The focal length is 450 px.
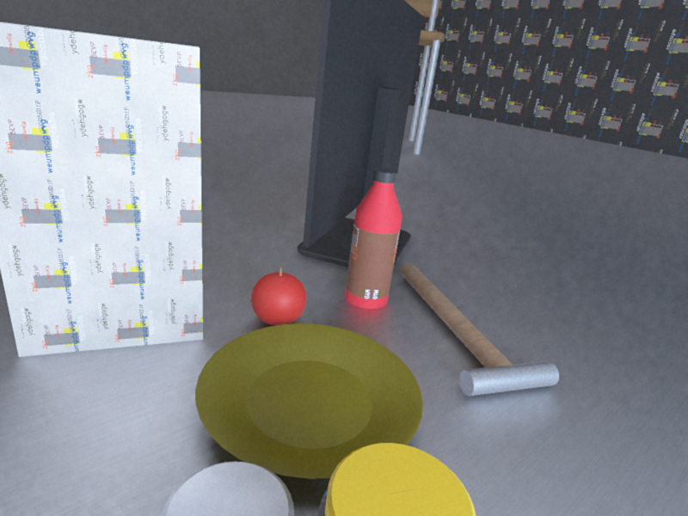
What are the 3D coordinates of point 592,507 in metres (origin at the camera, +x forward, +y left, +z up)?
(0.364, -0.203, -0.204)

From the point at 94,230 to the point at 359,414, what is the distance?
0.307 metres

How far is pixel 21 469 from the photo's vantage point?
1.106 ft

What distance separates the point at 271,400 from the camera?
43.0 cm

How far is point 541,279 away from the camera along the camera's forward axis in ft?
2.598

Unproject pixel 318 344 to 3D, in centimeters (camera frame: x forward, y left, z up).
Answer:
(50.9, 2.9, -9.9)

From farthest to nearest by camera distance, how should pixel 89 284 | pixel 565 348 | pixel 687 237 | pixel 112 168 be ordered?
pixel 687 237
pixel 565 348
pixel 89 284
pixel 112 168

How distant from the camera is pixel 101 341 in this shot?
0.472 meters

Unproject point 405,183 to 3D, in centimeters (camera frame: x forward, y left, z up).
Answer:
(135.0, -18.6, 22.5)

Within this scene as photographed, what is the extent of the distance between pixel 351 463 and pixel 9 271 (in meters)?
0.371

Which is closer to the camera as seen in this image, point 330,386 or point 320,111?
point 330,386

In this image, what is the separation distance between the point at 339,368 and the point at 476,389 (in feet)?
0.479

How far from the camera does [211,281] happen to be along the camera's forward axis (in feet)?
2.108

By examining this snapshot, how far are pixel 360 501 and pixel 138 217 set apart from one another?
1.104ft

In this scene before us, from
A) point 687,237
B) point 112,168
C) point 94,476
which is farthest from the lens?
point 687,237

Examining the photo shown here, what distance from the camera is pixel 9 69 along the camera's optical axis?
0.353m

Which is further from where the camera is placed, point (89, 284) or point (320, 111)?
point (320, 111)

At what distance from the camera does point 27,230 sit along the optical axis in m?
0.405

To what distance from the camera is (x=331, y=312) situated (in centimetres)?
60.2

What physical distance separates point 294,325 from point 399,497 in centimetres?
30.9

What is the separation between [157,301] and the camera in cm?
47.4

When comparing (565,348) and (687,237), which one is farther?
(687,237)

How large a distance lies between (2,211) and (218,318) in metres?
0.248
